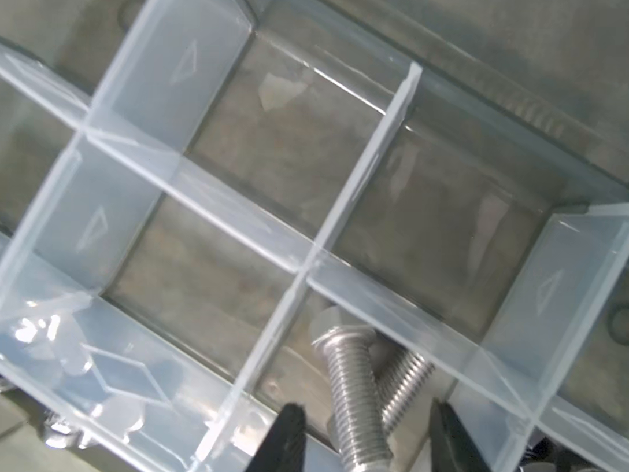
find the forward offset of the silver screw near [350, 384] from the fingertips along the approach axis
Approximately 2.1 cm
